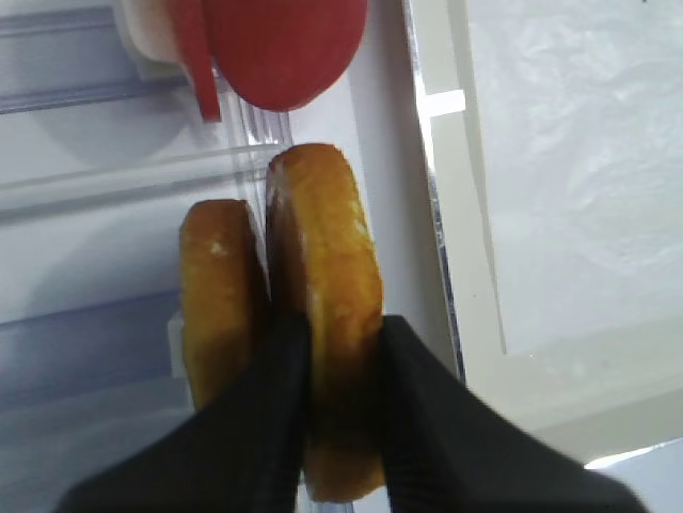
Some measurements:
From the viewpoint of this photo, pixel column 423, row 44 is 0.23 m away.
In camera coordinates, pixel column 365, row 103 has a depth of 0.23 m.
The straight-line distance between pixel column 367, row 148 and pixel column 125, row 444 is 0.16 m.
